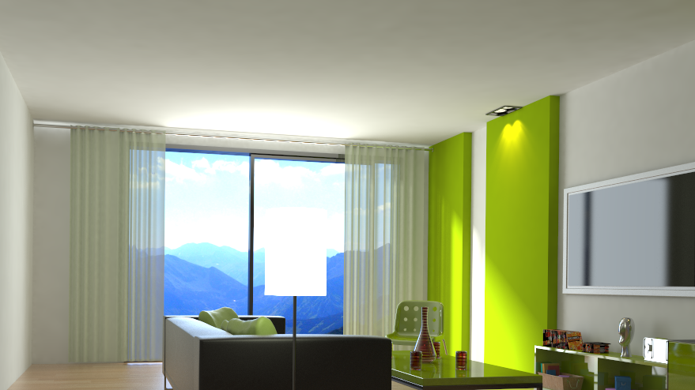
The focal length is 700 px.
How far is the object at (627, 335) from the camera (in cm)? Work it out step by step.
Opposite edges: (626, 317), (626, 357)
True size ≈ 30.5 cm
Size in pixels = 357 - 317 = 40 px
Depth = focal length * true size / size in pixels = 700 * 30.5 / 40 = 533.8 cm
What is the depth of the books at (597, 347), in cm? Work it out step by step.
Opposite edges: (582, 346), (609, 348)
True size ≈ 21.7 cm
Size in pixels = sqrt((609 - 582)^2 + (348 - 346)^2) = 27 px
Depth = focal length * true size / size in pixels = 700 * 21.7 / 27 = 562.6 cm
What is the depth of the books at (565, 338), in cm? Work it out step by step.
Opposite edges: (542, 337), (582, 341)
True size ≈ 34.6 cm
Size in pixels = sqrt((582 - 542)^2 + (341 - 337)^2) = 40 px
Depth = focal length * true size / size in pixels = 700 * 34.6 / 40 = 605.5 cm
